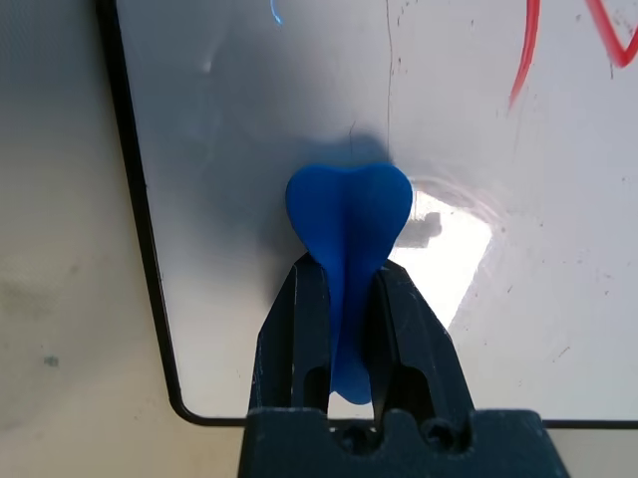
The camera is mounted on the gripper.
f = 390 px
Operator: Camera distance of the point at (x=470, y=326)? No need to be exact. Reply in plain English.
Robot: 15 centimeters.
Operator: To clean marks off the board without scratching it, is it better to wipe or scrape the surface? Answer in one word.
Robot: Wipe
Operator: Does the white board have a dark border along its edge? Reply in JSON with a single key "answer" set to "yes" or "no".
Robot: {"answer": "yes"}
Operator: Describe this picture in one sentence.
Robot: A black gripper holds a blue object with a two-lobed top over a white, dark-edged board that has red marks on it and a bright reflection.
